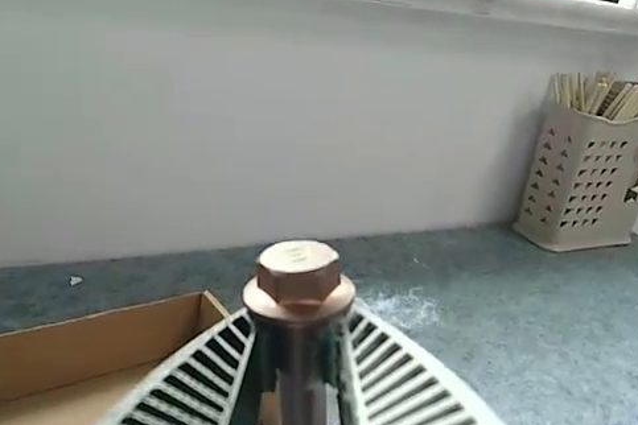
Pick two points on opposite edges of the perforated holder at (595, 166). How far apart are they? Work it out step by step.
True size ≈ 15.3 cm
Edges: (576, 248), (609, 120)
Size in the image = √((609 - 576)² + (248 - 120)²) = 132 px
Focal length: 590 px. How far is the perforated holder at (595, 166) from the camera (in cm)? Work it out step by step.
Distance = focal length × true size / size in the image = 590 × 15.3 / 132 = 68.4 cm
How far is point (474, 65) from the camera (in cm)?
59.6
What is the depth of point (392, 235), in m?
0.65
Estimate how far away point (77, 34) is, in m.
0.43
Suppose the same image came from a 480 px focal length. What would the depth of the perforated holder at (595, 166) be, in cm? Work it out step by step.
Distance = focal length × true size / size in the image = 480 × 15.3 / 132 = 55.6 cm
